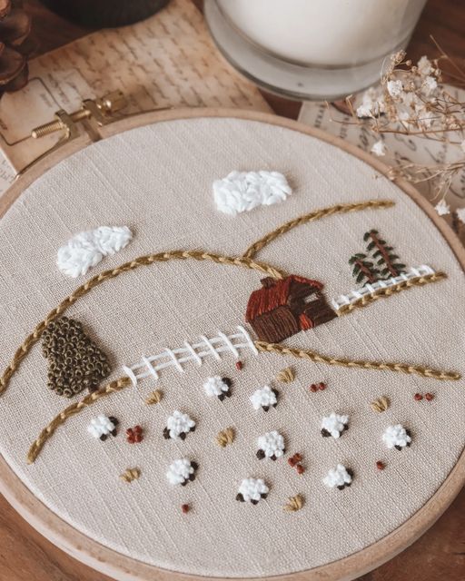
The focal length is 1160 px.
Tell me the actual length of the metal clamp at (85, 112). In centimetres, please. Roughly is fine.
The actual length of the metal clamp at (85, 112) is close to 3 centimetres.
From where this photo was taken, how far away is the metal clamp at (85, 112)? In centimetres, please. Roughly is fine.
Relative to the camera, the metal clamp at (85, 112) sits at a depth of 40 centimetres.
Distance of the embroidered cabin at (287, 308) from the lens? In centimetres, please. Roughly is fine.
From the viewpoint of this photo, the embroidered cabin at (287, 308) is 36 centimetres away.
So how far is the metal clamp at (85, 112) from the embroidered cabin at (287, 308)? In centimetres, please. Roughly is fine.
Going straight from the metal clamp at (85, 112) to the embroidered cabin at (287, 308) covers 10 centimetres.
